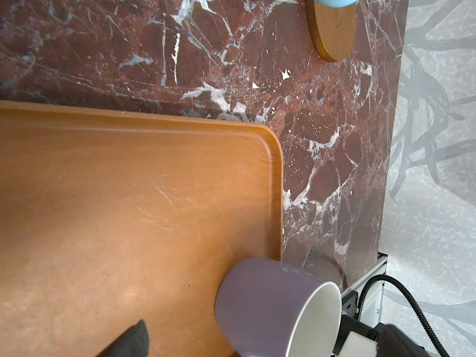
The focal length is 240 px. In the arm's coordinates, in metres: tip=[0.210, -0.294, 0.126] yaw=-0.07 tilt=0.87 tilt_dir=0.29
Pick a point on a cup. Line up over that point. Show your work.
Cup: pixel (254, 313)
Going straight down, the gripper lands at: (136, 256)
Gap right in the picture ~ 0.064 m
Gap up in the picture ~ -0.052 m
Picture right, in the arm's axes = (cos(yaw), sin(yaw)) = (cos(-0.07), sin(-0.07)) = (0.998, -0.070)
Picture up, in the arm's axes = (-sin(yaw), cos(yaw)) = (0.070, 0.998)
Move = gap right * picture right + gap up * picture up = 0.064 * (0.998, -0.070) + (-0.052) * (0.070, 0.998) = (0.060, -0.056) m
Goal = tip + move = (0.210, -0.294) + (0.060, -0.056) = (0.270, -0.350) m
Length of the move = sqrt(0.060**2 + (-0.056)**2) = 0.082 m
Lined up to begin with (within 0.02 m)? 0.082 >= 0.02, so no
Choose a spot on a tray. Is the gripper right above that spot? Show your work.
Tray: pixel (85, 209)
Going straight down, the gripper lands at: (136, 256)
Gap right in the picture ~ -0.026 m
Gap up in the picture ~ 0.035 m
Picture right, in the arm's axes = (cos(yaw), sin(yaw)) = (cos(-0.07), sin(-0.07)) = (0.998, -0.070)
Picture up, in the arm's axes = (-sin(yaw), cos(yaw)) = (0.070, 0.998)
Move = gap right * picture right + gap up * picture up = -0.026 * (0.998, -0.070) + 0.035 * (0.070, 0.998) = (-0.023, 0.037) m
Goal = tip + move = (0.210, -0.294) + (-0.023, 0.037) = (0.187, -0.257) m
Length of the move = sqrt((-0.023)**2 + 0.037**2) = 0.044 m
Lined up (within 0.02 m)? 0.044 >= 0.02, so no
